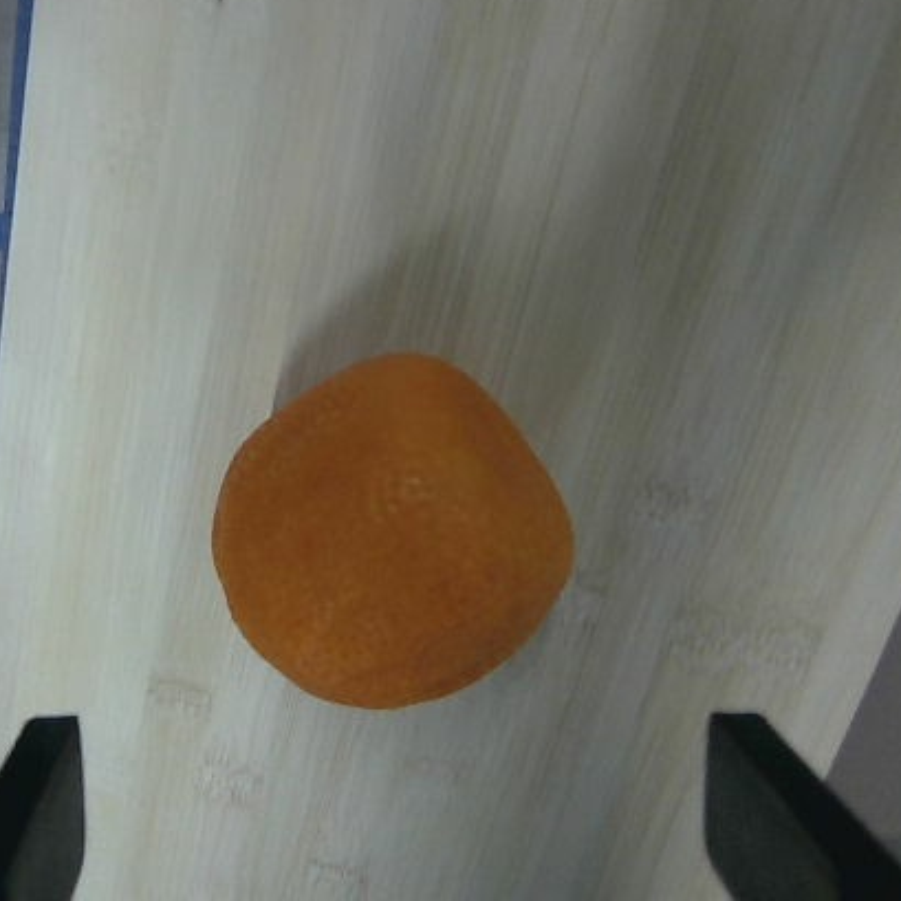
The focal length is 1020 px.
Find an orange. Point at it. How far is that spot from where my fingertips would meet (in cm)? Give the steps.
Where the fingertips would meet: pixel (384, 742), depth ≈ 16.0 cm
Orange: pixel (395, 536), depth ≈ 19.6 cm
Forward = object depth − fingertip depth = 19.6 − 16.0 = 3.6 cm
Right of the fingertips ≈ 0.5 cm
Down from the fingertips ≈ -2.7 cm
Total distance = √(forward² + right² + down²) = √(3.6² + 0.5² + (-2.7)²) = 4.5 cm
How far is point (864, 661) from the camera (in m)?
0.27
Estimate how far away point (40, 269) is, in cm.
26.0
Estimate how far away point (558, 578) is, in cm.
21.6
